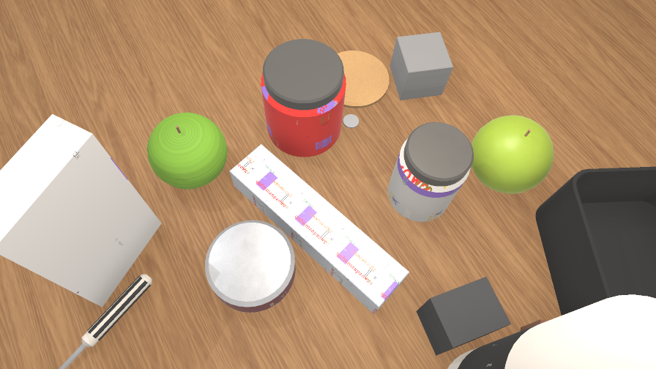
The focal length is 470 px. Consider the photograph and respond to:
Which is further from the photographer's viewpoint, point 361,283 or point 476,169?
point 476,169

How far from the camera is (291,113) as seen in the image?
457 millimetres

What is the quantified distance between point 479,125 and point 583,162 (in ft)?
0.407

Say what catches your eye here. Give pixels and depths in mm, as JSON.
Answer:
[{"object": "box", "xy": [318, 228], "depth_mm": 460}, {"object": "cube", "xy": [420, 65], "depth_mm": 533}, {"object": "screwdriver", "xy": [112, 315], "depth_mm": 439}, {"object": "coin", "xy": [351, 121], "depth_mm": 557}]

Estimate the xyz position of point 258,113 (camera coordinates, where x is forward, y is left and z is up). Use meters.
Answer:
(0.560, 0.082, 0.085)

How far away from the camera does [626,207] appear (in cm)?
52.1

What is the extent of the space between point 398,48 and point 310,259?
264 mm

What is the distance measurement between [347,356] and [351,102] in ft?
0.947

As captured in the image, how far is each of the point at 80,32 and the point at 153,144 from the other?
255 millimetres

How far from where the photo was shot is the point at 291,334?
0.451 metres

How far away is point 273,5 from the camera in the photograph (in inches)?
25.03

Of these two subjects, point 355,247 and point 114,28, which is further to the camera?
point 114,28

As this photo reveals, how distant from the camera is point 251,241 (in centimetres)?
45.4

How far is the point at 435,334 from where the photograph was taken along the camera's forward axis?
0.428 meters

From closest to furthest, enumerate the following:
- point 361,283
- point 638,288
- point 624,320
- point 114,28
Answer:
point 624,320
point 361,283
point 638,288
point 114,28

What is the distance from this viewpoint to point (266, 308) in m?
0.453

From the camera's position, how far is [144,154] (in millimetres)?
530

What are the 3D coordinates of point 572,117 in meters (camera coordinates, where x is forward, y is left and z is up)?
(0.575, -0.298, 0.082)
